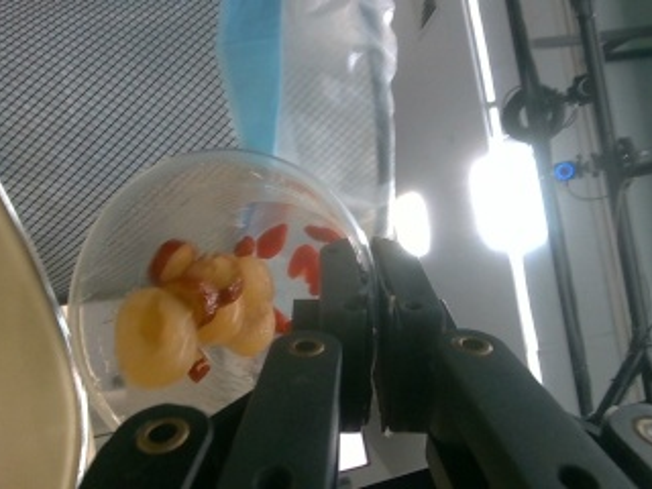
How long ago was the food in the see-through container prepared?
The photo can't show when the food was prepared.

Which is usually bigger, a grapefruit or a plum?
A grapefruit.

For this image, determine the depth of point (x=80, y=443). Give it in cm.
14.7

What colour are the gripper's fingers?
The gripper's fingers are black.

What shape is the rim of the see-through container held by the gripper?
Round, like a circle.

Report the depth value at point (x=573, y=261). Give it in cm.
146.1

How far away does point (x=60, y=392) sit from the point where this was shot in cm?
14.6

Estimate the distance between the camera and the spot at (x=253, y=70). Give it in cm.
17.0

